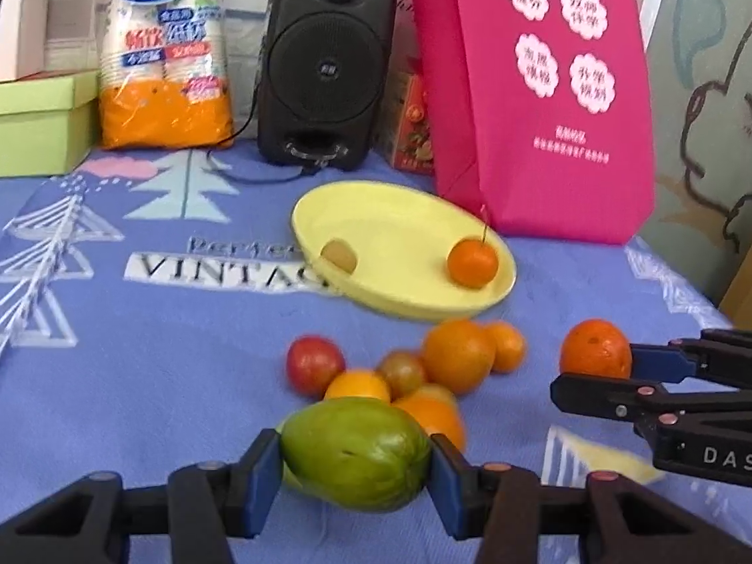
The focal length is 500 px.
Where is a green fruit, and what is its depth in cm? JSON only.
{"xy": [355, 453], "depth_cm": 13.1}
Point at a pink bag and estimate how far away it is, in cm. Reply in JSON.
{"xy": [533, 53], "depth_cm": 45.9}
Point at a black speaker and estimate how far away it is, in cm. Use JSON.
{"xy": [329, 35], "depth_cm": 43.6}
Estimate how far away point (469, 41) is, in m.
0.41
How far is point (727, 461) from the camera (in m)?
0.13
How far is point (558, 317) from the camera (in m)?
0.38
